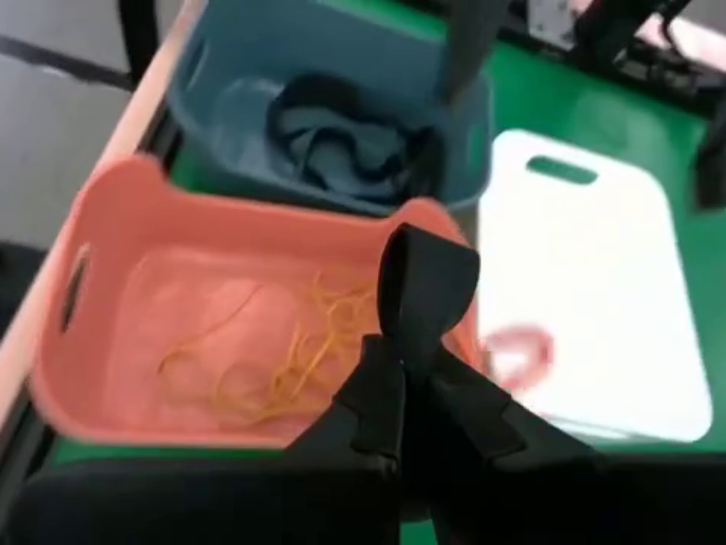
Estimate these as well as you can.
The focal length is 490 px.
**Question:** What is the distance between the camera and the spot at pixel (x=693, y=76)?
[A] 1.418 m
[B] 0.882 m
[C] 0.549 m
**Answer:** [C]

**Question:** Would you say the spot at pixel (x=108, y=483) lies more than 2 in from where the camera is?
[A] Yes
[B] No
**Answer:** [B]

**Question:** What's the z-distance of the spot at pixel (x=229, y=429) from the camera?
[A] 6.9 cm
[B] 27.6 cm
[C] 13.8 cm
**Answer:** [B]

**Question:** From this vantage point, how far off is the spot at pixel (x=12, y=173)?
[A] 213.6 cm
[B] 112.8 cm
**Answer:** [B]

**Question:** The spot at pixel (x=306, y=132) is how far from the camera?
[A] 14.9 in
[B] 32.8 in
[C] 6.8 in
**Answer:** [A]

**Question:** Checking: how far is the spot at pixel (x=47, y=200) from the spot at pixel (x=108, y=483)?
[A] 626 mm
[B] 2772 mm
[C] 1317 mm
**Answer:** [C]

